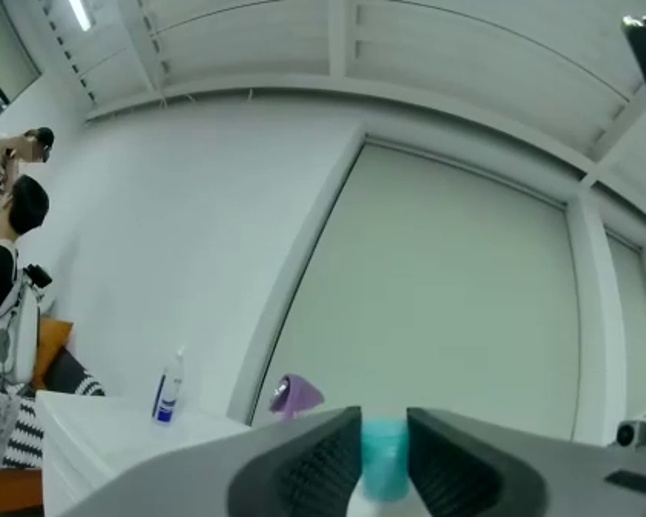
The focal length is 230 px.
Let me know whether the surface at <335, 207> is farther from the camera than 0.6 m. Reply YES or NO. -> YES
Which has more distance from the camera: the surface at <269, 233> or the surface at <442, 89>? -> the surface at <442, 89>
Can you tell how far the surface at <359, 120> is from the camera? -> 1.42 m
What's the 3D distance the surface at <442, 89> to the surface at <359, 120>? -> 0.61 m
